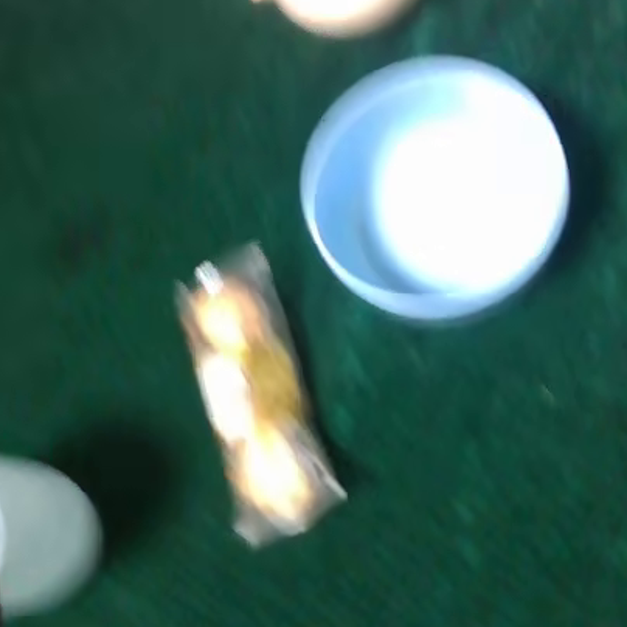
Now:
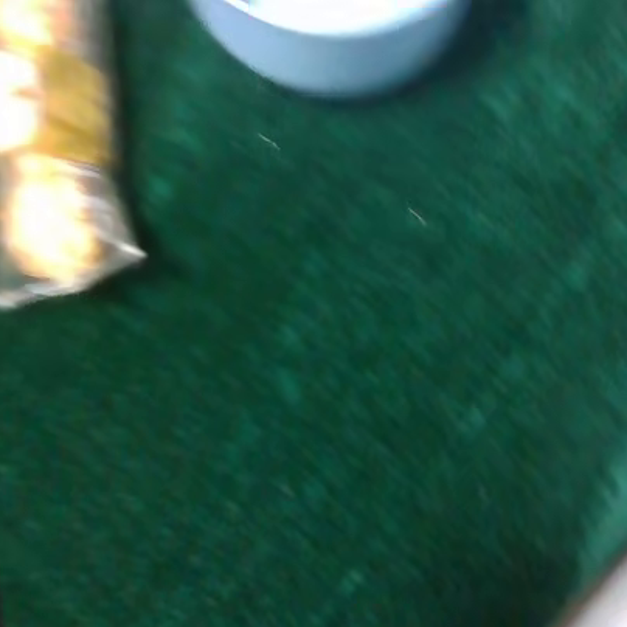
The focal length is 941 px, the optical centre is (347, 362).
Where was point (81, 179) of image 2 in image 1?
[283, 442]
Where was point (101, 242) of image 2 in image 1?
[315, 490]
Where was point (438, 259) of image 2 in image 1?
[568, 428]
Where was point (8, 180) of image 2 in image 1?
[233, 457]
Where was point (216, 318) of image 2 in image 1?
[405, 515]
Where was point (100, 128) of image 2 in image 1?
[285, 393]
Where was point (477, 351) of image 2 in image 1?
[617, 499]
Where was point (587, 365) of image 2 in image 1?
out of view
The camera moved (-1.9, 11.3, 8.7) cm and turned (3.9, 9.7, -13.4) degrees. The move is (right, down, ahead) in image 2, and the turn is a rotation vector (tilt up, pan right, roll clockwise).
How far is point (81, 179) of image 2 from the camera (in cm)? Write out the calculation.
Match in image 1: (283, 442)
Lens distortion: small
Corrected for the turn = (283, 442) rotated by (-3.9, -9.7, 13.4) degrees = (94, 473)
Parallax in y = 473 − 179 = 294 px
Pixels from centre = 473 − 362 = 111 px
Depth = (focal length × move down − pixels from centre × move ahead) ÷ parallax = (941 × 11.3 − 111 × 8.7) ÷ 294 = (10633.3 − 965.7) ÷ 294 = 9667.6 ÷ 294 = 32.9 cm
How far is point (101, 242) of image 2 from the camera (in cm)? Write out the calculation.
Match in image 1: (315, 490)
Lens distortion: small
Corrected for the turn = (315, 490) rotated by (-3.9, -9.7, 13.4) degrees = (115, 529)
Parallax in y = 529 − 242 = 287 px
Pixels from centre = 529 − 362 = 167 px
Depth = (focal length × move down − pixels from centre × move ahead) ÷ parallax = (941 × 11.3 − 167 × 8.7) ÷ 287 = (10633.3 − 1452.9) ÷ 287 = 9180.4 ÷ 287 = 32.0 cm
